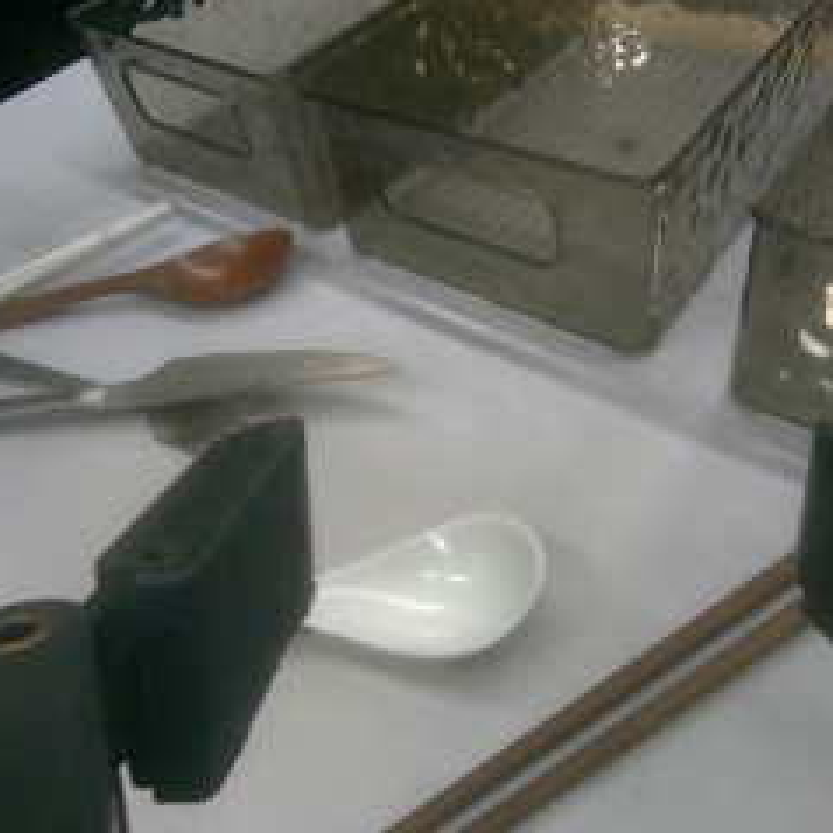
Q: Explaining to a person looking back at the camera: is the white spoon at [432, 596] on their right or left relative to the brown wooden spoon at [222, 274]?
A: Left.
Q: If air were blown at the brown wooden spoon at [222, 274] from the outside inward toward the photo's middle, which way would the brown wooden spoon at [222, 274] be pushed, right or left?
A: Right.
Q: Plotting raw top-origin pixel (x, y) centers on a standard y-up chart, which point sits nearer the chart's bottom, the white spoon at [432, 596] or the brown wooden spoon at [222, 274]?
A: The brown wooden spoon.
